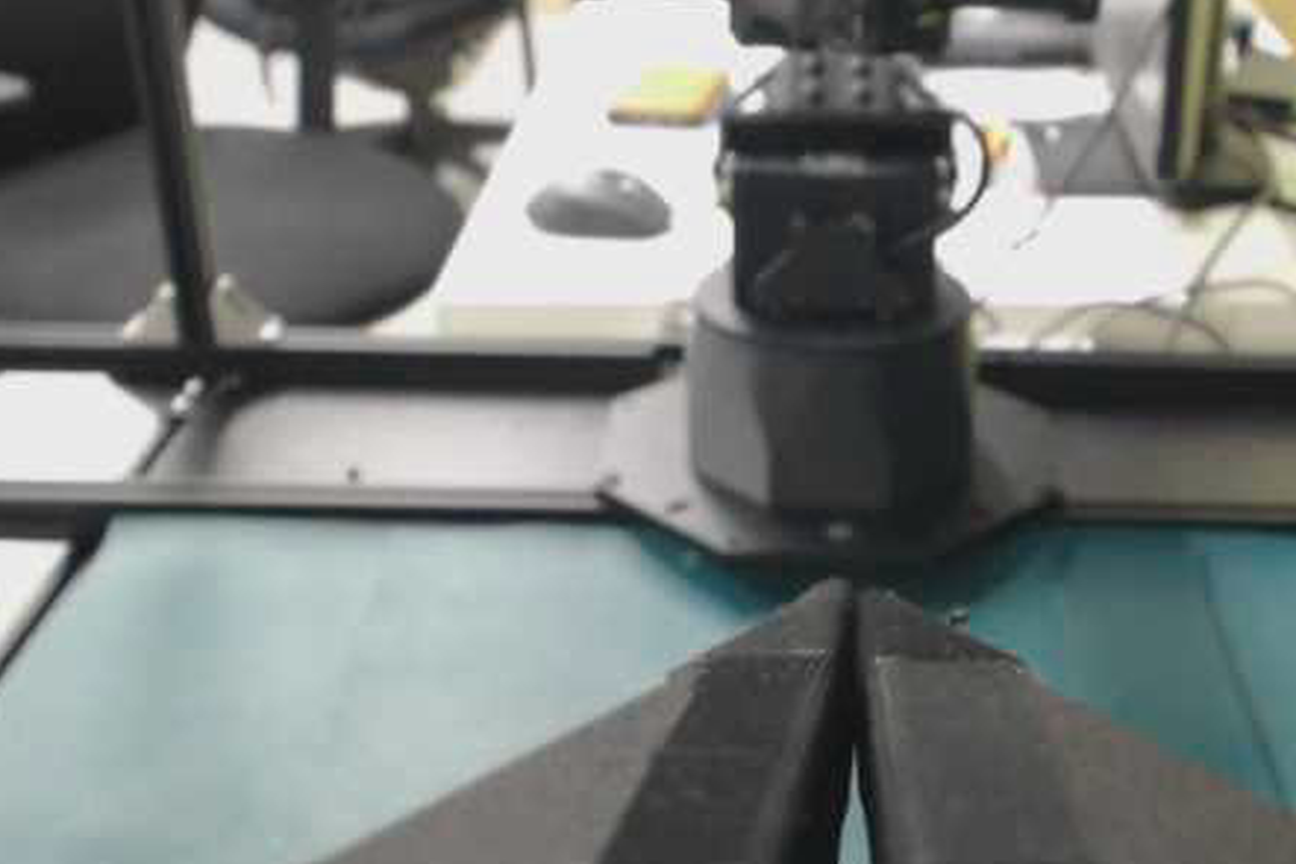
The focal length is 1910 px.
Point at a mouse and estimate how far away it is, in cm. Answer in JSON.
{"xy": [598, 204], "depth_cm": 125.3}
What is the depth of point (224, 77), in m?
2.52
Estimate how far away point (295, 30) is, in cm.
214.7
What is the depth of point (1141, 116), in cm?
142.8
